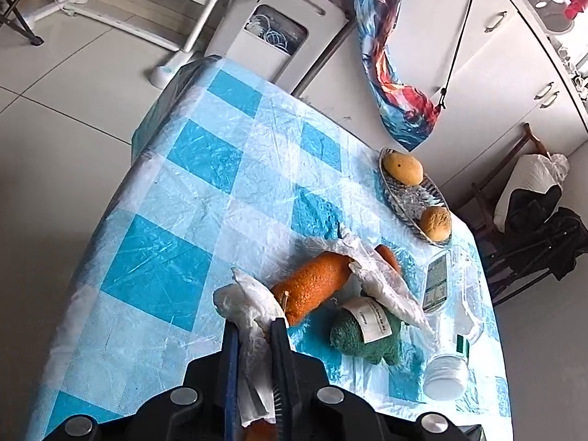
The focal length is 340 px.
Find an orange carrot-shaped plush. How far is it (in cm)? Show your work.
Location: (310, 285)
Opposite edges: (301, 266), (326, 300)
Span in pixels = √((326 − 301)² + (300 − 266)²) = 42 px
Actual span ≈ 2.9 cm
Distance = focal length × actual span / span in pixels = 340 × 2.9 / 42 = 23.5 cm
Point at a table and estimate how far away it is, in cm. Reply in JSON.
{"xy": [161, 215], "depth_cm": 21.1}
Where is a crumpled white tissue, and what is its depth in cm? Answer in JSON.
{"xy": [249, 305], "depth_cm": 12.0}
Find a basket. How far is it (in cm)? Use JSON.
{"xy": [410, 198], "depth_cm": 41.5}
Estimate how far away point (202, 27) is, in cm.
103.5
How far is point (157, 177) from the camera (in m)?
0.224
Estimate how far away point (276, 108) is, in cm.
35.6
